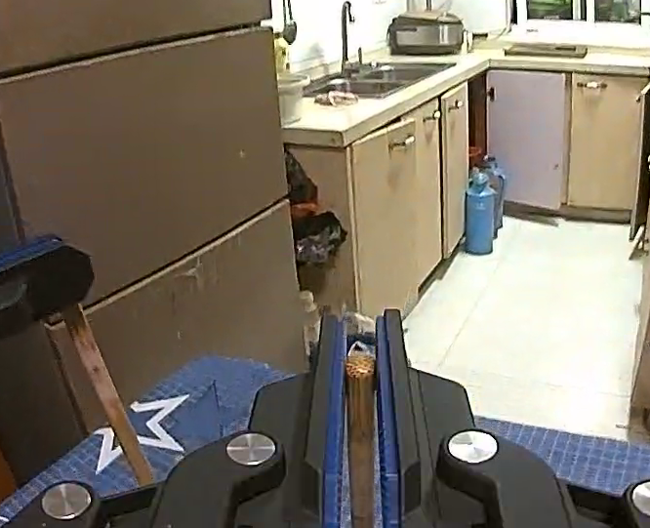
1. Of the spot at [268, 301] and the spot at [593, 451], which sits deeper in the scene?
spot at [268, 301]
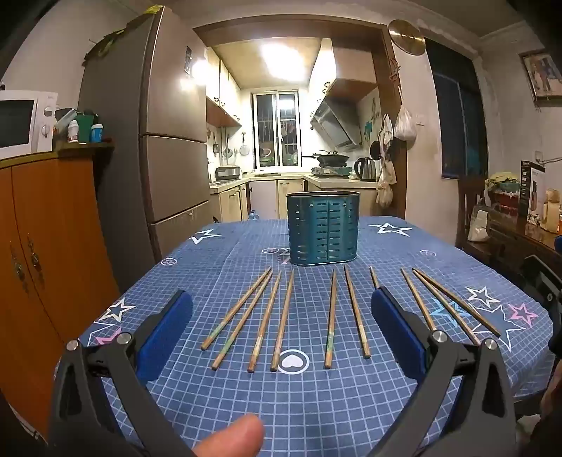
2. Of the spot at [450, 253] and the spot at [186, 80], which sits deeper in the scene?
spot at [186, 80]
